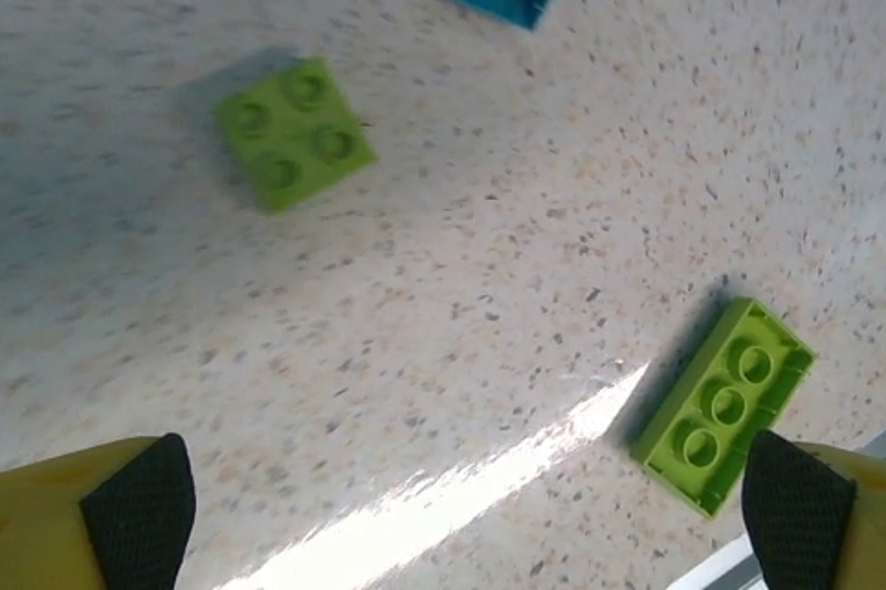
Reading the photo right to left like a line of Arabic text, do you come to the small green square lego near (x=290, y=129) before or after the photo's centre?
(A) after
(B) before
A
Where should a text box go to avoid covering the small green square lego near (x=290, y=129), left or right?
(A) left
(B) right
B
